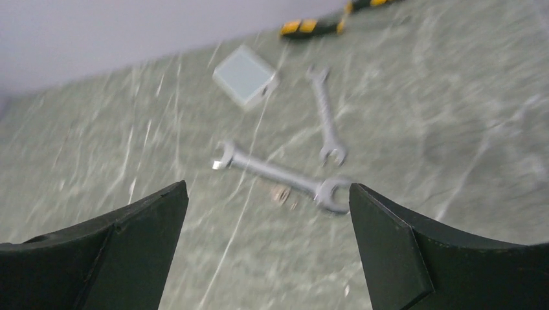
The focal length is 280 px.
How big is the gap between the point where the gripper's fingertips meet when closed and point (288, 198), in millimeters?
218

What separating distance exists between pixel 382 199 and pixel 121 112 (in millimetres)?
576

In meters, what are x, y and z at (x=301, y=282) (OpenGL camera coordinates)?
(0.025, -0.146, -0.316)

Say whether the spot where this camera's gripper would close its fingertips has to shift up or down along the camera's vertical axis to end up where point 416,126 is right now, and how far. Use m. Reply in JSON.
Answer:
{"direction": "up", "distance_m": 0.052}

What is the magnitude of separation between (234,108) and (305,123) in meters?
0.13

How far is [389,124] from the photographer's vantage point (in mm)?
358

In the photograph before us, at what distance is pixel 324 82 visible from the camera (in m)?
0.42

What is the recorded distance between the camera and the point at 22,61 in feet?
2.03

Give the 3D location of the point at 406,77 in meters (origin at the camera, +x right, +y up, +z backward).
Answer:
(0.171, 0.104, -0.378)

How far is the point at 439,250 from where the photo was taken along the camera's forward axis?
0.07 m

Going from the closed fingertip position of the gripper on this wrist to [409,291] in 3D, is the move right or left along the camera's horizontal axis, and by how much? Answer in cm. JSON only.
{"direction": "right", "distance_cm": 4.3}

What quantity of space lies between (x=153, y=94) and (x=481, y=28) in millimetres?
544

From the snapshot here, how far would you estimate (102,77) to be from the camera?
2.063ft

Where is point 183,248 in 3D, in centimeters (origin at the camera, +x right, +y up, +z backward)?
(-13.2, -13.0, -38.3)

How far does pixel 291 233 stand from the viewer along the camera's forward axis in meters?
0.34

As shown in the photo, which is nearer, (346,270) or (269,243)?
(346,270)

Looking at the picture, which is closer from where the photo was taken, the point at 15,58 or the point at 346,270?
the point at 346,270

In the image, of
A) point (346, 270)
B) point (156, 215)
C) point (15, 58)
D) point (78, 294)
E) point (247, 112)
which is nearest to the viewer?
point (78, 294)

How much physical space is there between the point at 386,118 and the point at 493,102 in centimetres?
12.0

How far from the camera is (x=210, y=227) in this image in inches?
15.09

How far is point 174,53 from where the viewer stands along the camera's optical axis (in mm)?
574

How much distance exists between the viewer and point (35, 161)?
58.4 cm

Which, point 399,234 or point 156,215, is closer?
point 399,234

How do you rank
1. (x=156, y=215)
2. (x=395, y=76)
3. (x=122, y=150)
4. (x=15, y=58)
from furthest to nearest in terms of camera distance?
(x=15, y=58)
(x=122, y=150)
(x=395, y=76)
(x=156, y=215)

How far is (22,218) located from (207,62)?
454 millimetres

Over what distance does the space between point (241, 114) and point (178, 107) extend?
0.442 feet

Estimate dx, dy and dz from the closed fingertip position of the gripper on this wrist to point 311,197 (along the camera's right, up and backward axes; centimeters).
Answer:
(4.5, -3.7, -20.3)
